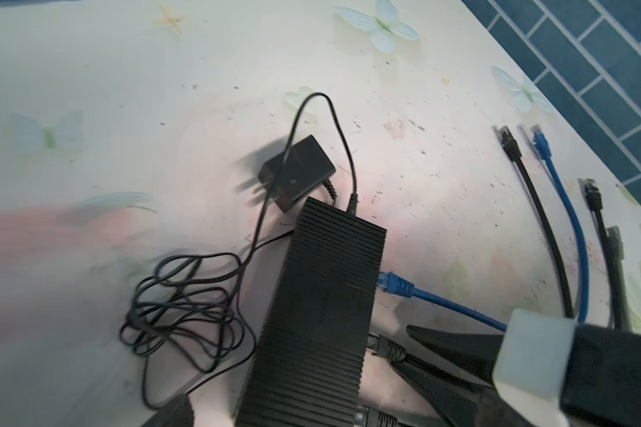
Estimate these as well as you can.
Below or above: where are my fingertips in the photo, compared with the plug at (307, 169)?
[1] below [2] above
[1] below
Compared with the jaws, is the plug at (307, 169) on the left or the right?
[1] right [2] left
[2] left
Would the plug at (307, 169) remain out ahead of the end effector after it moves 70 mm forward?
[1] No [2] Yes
[2] Yes
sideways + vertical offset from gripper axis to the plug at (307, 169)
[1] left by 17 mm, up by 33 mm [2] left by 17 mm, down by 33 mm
[1] left by 17 mm, up by 33 mm
